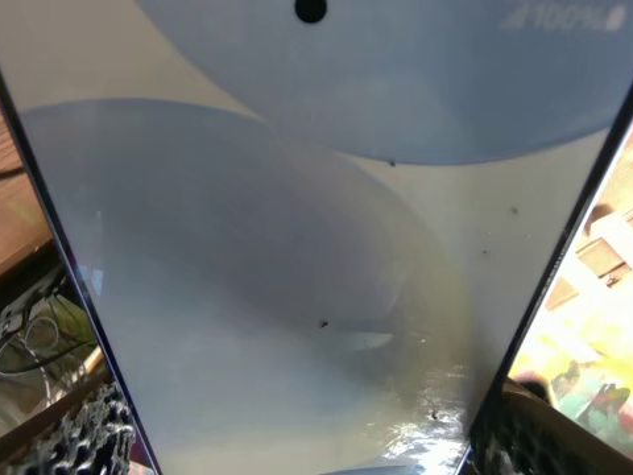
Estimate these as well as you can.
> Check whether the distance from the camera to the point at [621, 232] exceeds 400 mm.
Yes
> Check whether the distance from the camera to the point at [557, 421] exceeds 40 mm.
Yes
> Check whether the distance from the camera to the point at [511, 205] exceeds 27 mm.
Yes
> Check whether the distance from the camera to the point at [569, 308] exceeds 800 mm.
Yes
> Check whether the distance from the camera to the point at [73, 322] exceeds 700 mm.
No
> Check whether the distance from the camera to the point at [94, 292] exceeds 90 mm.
No
